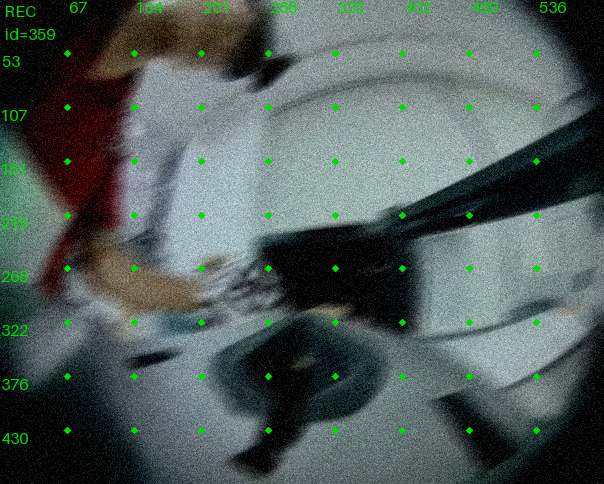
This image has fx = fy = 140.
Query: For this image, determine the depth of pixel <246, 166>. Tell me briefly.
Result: Maybe 1147 millimetres.
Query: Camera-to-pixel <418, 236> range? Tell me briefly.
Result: Close to 179 millimetres.
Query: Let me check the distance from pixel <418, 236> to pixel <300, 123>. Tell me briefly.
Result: approx 1566 millimetres
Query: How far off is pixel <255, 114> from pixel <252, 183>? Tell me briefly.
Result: Around 912 millimetres.
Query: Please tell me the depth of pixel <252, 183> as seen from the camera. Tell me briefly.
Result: Approximately 1137 millimetres.
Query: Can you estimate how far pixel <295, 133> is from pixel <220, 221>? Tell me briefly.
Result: About 1124 millimetres apart.
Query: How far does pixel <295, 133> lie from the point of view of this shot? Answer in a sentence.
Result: Pixel <295, 133> sits about 1220 millimetres away.
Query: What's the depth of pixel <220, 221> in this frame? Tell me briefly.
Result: Close to 1206 millimetres.
